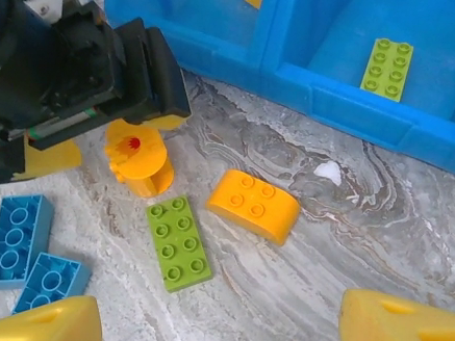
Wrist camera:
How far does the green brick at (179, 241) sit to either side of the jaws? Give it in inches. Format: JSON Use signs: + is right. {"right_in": -1.0}
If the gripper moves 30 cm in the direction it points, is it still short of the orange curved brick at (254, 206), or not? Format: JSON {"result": false}
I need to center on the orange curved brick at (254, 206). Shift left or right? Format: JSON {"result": "right"}
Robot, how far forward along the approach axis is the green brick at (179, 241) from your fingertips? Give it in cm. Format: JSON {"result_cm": 16.1}
